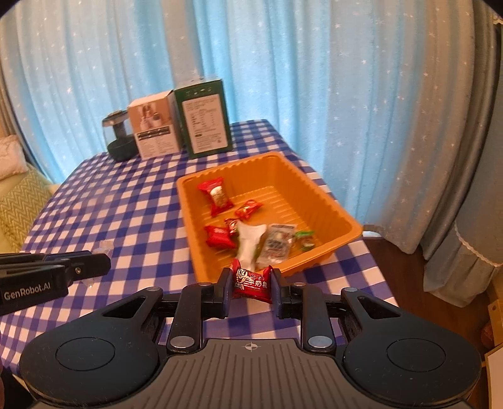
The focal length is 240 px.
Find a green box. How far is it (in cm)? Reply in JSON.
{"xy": [198, 108], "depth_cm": 54.5}
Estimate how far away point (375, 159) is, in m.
0.92
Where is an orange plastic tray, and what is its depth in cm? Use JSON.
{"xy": [266, 178], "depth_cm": 48.4}
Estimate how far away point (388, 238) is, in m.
1.23
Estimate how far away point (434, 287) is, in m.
0.93
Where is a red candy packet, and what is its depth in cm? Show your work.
Location: (213, 188)
Edge pixels: (209, 180), (224, 211)
Size in the image = sqrt((224 - 209)^2 + (211 - 180)^2) = 34 px
Physical size: about 6.4 cm
Distance from the camera = focal length * physical size / size in the image = 240 * 6.4 / 34 = 45.2 cm
